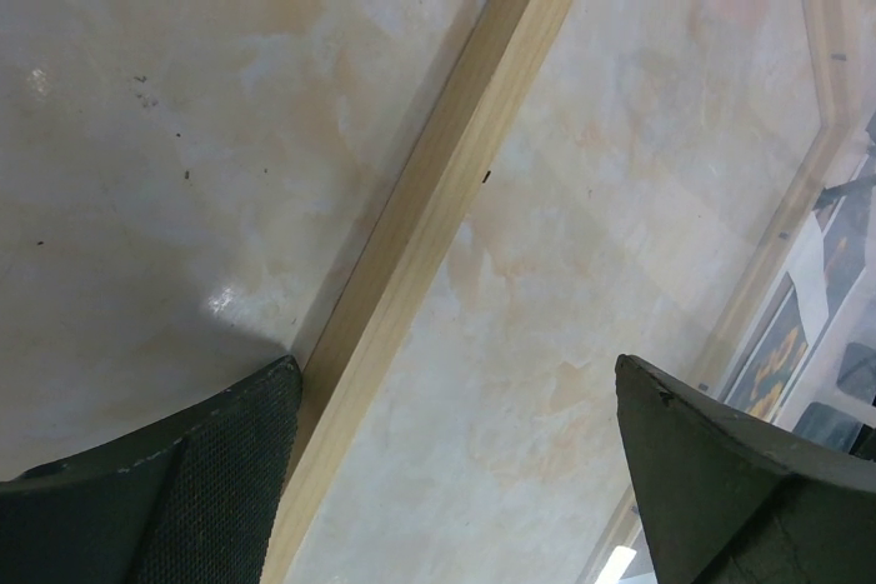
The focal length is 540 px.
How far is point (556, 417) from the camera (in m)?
0.273
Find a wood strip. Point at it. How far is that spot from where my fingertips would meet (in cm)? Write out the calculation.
Where the fingertips would meet: pixel (457, 370), depth ~ 14.9 cm
Wood strip: pixel (516, 30), depth ~ 14.8 cm
Forward = object depth - fingertip depth = 14.8 - 14.9 = -0.1 cm
Right of the fingertips ~ 1.6 cm
Down from the fingertips ~ -9.3 cm
Straight-line distance = sqrt(forward**2 + right**2 + down**2) = sqrt((-0.1)**2 + 1.6**2 + (-9.3)**2) = 9.4 cm
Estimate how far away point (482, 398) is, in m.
0.221
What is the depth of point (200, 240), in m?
0.121
